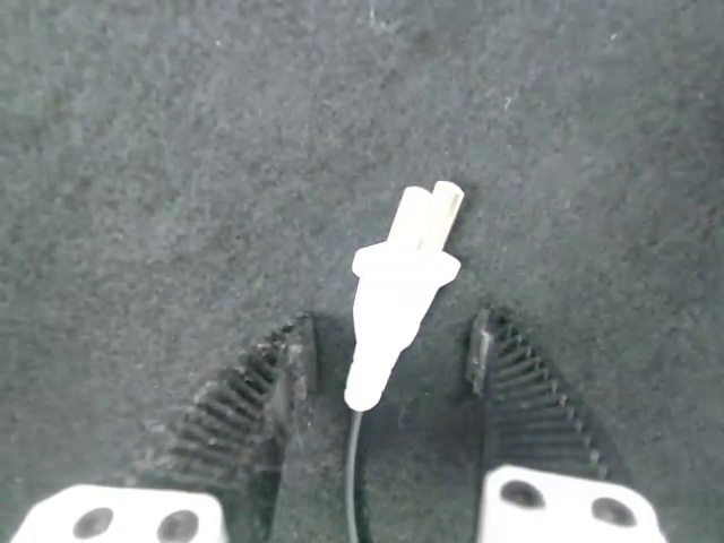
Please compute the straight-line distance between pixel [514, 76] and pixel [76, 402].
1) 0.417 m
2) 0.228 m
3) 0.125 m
3
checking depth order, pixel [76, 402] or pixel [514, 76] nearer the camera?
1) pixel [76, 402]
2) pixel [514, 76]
2
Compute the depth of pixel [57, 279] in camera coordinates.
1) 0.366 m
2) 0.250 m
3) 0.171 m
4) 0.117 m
4
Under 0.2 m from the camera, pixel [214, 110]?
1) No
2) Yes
2
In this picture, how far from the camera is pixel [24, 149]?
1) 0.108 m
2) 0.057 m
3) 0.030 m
1
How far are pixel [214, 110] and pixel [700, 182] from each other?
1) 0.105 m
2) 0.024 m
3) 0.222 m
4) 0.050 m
1
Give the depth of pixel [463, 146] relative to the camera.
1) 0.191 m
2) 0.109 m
2
